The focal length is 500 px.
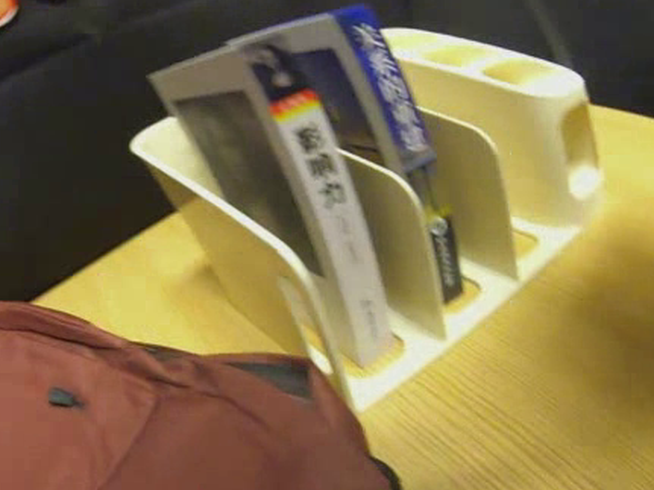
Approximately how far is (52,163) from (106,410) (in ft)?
1.408

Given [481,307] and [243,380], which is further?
[481,307]

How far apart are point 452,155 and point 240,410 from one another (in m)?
0.258

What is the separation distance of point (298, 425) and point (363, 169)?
17.8 centimetres

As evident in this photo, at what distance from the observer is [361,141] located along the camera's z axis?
34.1 cm

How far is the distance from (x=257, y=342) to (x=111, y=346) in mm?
135

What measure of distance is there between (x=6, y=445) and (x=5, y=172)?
0.423 m

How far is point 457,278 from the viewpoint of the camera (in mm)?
375

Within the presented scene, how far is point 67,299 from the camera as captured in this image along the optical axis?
59.9 centimetres

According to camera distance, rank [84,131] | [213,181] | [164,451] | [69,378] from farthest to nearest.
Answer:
[84,131]
[213,181]
[69,378]
[164,451]

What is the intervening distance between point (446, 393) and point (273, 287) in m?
0.137

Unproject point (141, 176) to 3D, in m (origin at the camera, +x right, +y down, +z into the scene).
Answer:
(-0.254, -0.117, 0.656)

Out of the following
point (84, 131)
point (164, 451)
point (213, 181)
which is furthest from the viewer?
point (84, 131)

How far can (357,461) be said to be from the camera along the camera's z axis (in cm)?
23.5

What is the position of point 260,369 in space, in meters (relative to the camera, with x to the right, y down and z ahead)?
(-0.041, 0.089, 0.299)

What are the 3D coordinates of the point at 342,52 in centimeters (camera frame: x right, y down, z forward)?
(2.2, -13.7, 29.0)

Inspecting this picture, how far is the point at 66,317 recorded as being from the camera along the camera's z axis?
0.353 m

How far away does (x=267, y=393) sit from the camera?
0.280 metres

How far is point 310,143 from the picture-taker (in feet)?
0.900

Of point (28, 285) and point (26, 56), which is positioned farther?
point (28, 285)

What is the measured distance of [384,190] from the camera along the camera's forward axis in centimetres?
30.6

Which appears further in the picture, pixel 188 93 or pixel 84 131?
pixel 84 131

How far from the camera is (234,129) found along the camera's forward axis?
315 mm
